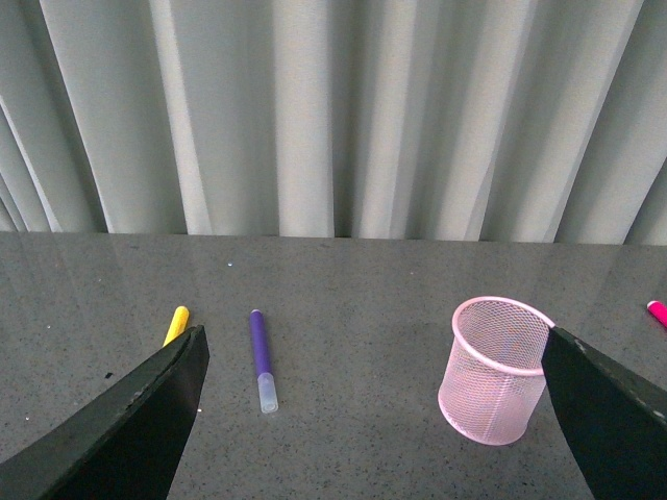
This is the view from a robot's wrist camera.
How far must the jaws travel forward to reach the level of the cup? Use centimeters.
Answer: 14.9 cm
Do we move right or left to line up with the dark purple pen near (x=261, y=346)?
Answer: left
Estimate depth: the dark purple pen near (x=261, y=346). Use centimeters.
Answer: 43.4 cm
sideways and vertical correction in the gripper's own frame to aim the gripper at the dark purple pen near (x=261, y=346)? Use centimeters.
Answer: left: 8.4 cm; down: 22.9 cm
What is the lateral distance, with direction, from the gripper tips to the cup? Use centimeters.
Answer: right: 11.5 cm
